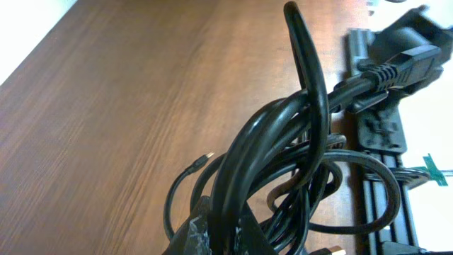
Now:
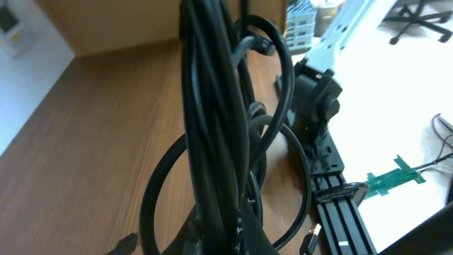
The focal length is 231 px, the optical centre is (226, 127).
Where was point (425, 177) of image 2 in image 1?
[449, 181]
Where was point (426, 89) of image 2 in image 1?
out of view
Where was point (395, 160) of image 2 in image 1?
[423, 156]
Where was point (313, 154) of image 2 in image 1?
[376, 127]
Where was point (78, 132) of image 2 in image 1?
[116, 38]
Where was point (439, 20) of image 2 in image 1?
out of view
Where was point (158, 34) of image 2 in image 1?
out of view
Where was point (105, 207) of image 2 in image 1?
[137, 122]
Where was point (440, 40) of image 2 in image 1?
out of view
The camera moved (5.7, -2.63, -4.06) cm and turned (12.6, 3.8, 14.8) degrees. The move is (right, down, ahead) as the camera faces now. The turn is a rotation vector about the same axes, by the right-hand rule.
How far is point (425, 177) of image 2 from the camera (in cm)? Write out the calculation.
In image 1: (449, 181)
Lens distortion: small
Without the rotation = (449, 181) rotated by (-12.6, -3.8, -14.8) degrees = (443, 174)
Parallax in x = 443 − 425 = 18 px
Pixels from centre = 443 − 226 = 217 px
Depth = (focal length × move right − pixels from centre × move ahead) / parallax = (231 × 5.7 − 217 × (-4.06)) / 18 = (1316.7 − (-881.02)) / 18 = 2197.72 / 18 = 122.1 cm
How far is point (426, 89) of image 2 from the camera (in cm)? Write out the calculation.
In image 1: out of view, so can't triangulate
Depth by eye ≈ 161.6 cm
